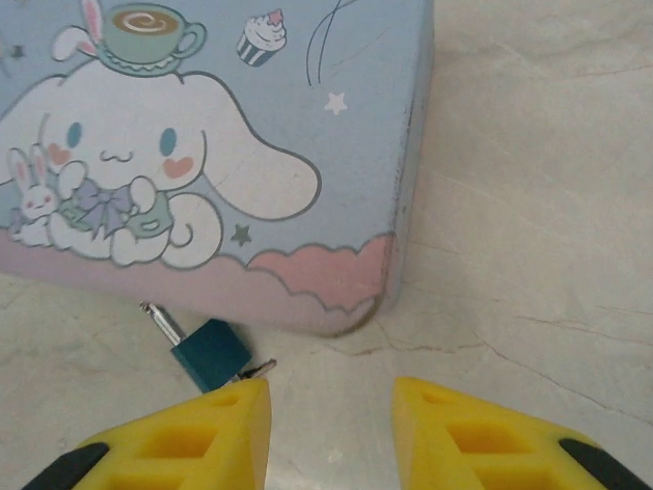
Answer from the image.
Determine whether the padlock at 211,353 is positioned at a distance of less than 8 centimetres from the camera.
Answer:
No
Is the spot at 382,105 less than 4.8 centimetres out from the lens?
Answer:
No
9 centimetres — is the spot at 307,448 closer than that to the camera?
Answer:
No
